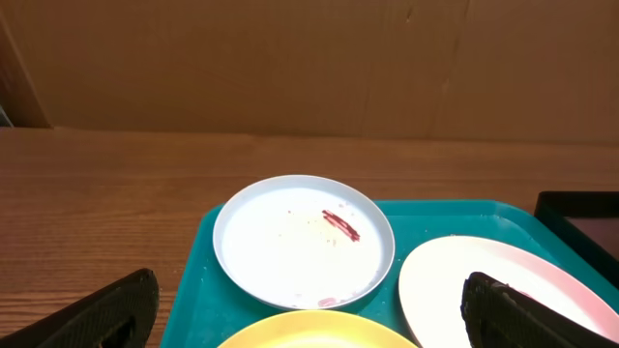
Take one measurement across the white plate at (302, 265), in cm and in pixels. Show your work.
Physical span ≈ 18.1 cm
Opposite edges: (214, 242), (394, 242)
Span in pixels = 394 - 214 = 180 px
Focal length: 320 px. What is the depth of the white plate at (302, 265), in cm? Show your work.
Distance from the camera = focal length * physical span / span in pixels = 320 * 18.1 / 180 = 32.2 cm
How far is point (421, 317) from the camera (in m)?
0.268
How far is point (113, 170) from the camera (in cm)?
45.6
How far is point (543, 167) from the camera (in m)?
0.562
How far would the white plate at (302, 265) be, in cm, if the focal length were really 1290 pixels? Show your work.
Distance from the camera = focal length * physical span / span in pixels = 1290 * 18.1 / 180 = 129.7 cm
